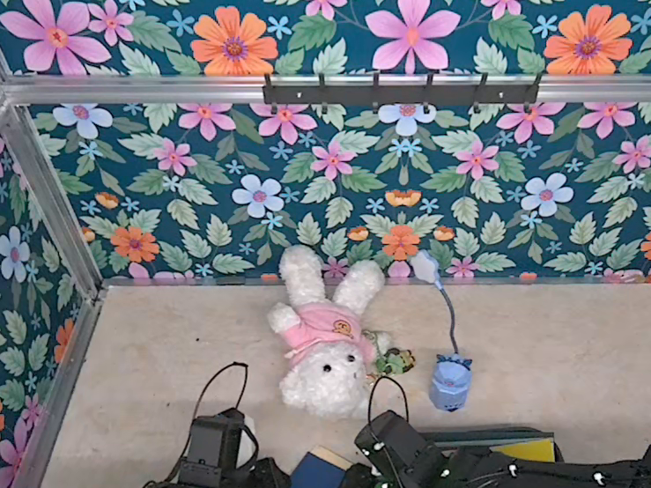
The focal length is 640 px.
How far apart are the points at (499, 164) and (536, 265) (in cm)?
24.6
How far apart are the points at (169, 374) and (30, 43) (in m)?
0.531
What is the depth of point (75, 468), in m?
0.992
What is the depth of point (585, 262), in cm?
124.0
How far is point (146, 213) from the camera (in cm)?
114.0
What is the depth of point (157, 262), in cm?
123.2
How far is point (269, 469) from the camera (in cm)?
84.9
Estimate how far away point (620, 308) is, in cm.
120.4
